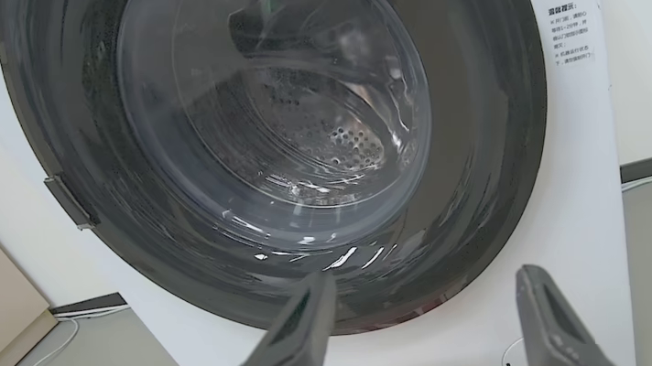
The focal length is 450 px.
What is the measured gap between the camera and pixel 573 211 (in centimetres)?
39.5

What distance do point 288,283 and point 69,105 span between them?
271 millimetres

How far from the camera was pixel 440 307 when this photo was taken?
1.631 feet

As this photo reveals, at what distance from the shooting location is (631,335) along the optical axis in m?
0.459

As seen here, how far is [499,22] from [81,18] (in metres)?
0.360

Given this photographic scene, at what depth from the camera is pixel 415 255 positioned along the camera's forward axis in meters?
0.446

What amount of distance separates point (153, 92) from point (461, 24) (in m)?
0.320

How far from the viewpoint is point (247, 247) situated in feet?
1.694

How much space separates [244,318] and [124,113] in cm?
25.1

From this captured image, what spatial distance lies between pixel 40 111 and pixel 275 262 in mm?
262

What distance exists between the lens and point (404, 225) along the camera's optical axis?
1.442 ft

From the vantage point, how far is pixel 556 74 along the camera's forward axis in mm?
334

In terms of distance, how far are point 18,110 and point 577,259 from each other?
56.1cm

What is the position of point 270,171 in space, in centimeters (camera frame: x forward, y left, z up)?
(52.3, 5.8, 1.1)

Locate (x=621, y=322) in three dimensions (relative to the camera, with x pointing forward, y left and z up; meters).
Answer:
(0.453, -0.335, -0.161)

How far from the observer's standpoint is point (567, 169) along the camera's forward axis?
1.231 feet

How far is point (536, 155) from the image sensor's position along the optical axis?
14.30 inches

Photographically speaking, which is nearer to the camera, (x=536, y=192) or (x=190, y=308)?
(x=536, y=192)

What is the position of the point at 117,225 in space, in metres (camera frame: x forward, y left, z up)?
(0.524, 0.215, -0.046)
